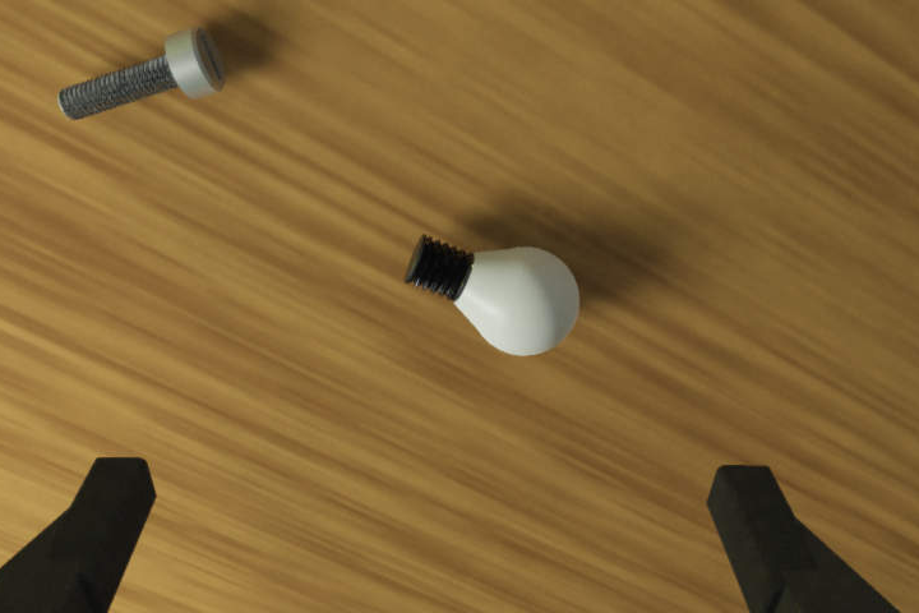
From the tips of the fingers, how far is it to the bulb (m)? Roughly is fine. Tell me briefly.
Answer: I'd put it at 0.06 m.
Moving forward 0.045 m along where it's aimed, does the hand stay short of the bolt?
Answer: yep
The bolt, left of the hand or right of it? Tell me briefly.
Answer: Confirmed: left.
